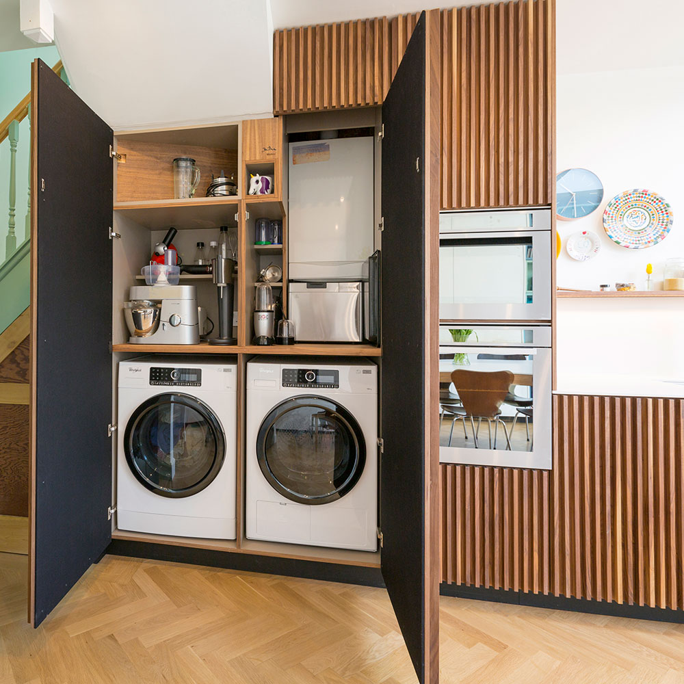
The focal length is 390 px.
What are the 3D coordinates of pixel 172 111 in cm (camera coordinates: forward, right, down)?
(198, -86, -117)

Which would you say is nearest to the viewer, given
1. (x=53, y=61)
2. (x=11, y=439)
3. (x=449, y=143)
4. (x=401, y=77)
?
(x=401, y=77)

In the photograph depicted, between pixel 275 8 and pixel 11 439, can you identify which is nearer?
pixel 275 8

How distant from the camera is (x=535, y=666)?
1432 millimetres

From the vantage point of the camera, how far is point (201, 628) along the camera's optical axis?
5.24ft

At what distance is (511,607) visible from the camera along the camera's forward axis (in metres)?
1.75

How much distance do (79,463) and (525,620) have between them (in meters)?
2.05

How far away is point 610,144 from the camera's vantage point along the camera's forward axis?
228cm

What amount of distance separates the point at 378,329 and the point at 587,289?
53.2 inches

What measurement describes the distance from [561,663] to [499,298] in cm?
142

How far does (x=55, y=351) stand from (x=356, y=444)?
1.33 m

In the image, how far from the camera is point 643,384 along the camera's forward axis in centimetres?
183

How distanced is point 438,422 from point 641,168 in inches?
85.5

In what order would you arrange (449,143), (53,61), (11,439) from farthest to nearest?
(53,61) > (11,439) > (449,143)

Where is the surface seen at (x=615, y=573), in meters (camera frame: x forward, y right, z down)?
(1.63, 1.14, 0.97)

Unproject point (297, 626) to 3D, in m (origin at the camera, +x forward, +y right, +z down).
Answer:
(1.62, -0.19, 1.18)

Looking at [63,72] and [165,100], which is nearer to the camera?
[165,100]

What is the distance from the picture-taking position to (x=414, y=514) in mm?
1290

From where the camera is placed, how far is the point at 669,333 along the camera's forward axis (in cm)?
225

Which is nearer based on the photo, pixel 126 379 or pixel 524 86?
pixel 524 86

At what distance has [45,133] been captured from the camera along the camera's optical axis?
147 centimetres

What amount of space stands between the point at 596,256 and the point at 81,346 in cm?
277

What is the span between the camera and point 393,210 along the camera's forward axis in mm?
1614
